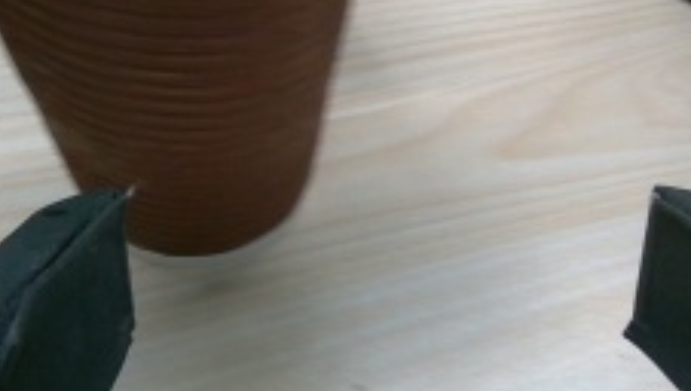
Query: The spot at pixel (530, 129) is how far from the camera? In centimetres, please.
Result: 21.5
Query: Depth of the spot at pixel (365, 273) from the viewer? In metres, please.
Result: 0.173
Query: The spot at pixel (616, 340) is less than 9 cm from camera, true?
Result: No
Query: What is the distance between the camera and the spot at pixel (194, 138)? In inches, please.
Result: 5.1
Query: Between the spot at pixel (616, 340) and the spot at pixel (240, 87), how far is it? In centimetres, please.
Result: 11.2
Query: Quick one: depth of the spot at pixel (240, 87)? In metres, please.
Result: 0.122
